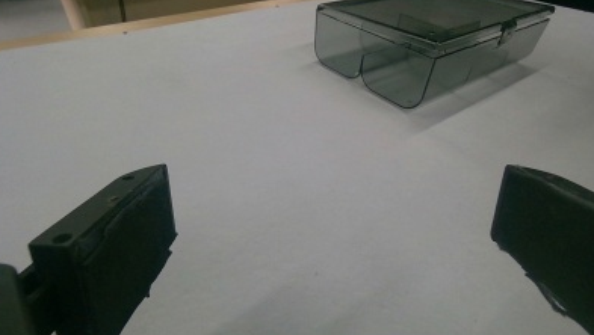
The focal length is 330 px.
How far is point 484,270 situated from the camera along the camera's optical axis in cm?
14.6

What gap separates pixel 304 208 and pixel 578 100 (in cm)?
27.2

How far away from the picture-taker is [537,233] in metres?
0.072

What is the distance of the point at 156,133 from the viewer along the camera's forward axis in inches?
8.54

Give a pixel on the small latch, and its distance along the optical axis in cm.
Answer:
(507, 33), 26.5 cm

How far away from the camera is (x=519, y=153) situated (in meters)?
0.216

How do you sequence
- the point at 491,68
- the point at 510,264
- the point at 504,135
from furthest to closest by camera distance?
the point at 491,68
the point at 504,135
the point at 510,264

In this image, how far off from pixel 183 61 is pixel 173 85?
0.169 feet

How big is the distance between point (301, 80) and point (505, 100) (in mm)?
173

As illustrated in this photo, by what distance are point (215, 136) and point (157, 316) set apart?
121 millimetres

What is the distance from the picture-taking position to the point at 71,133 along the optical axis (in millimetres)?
213

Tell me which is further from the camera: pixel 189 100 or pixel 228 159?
pixel 189 100

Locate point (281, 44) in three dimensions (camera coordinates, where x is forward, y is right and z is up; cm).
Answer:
(35.4, -1.6, 13.3)

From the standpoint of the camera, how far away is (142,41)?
350 mm

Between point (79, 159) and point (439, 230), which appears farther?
point (79, 159)

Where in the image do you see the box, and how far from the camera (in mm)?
(431, 43), 216 mm

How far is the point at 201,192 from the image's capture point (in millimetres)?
177

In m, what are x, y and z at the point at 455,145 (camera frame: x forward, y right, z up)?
(0.221, 0.107, 0.015)

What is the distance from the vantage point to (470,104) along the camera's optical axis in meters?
0.264
